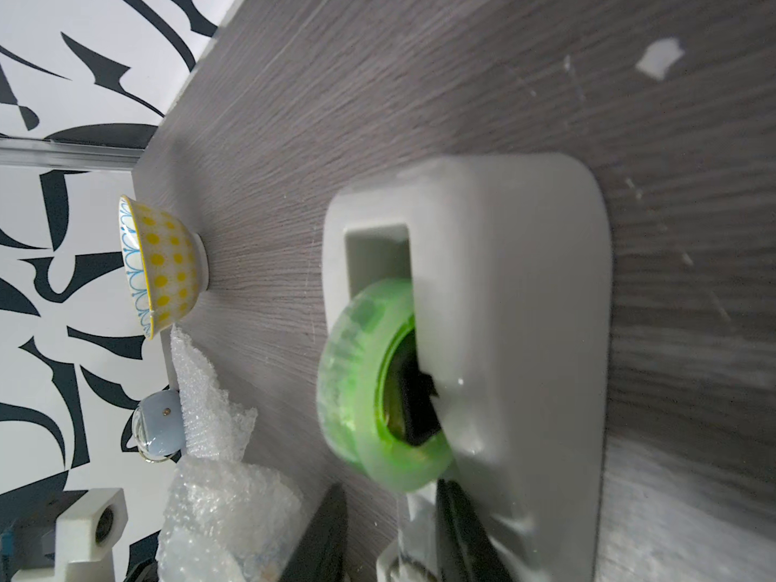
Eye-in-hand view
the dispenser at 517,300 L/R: Right
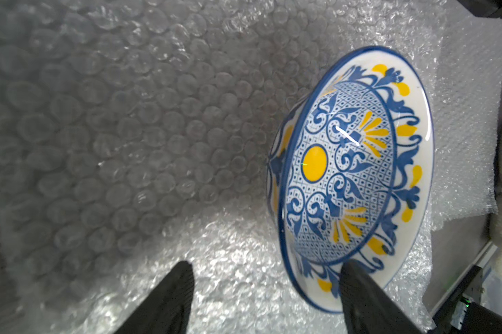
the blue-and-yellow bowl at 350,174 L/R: Right
